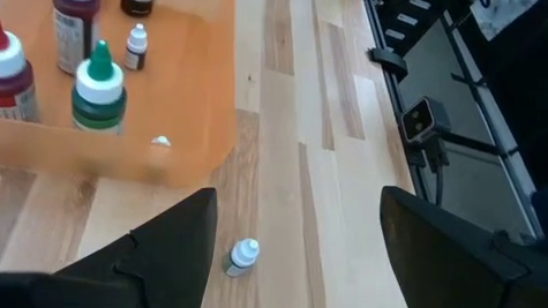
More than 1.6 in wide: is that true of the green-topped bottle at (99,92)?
No
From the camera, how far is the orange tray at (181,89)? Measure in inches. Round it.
15 in
